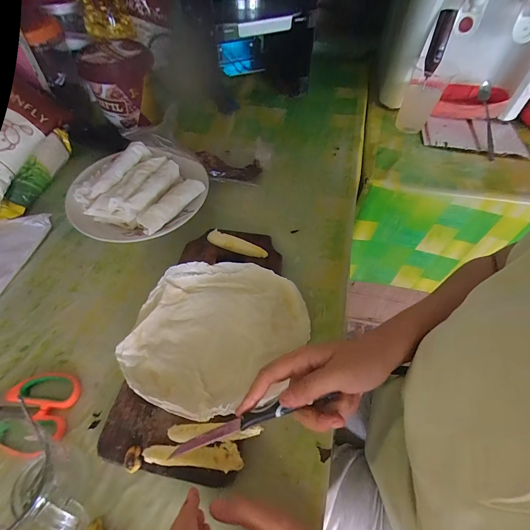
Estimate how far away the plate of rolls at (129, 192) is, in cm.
46.8
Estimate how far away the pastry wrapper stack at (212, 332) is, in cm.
35.2
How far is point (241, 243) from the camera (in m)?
0.42
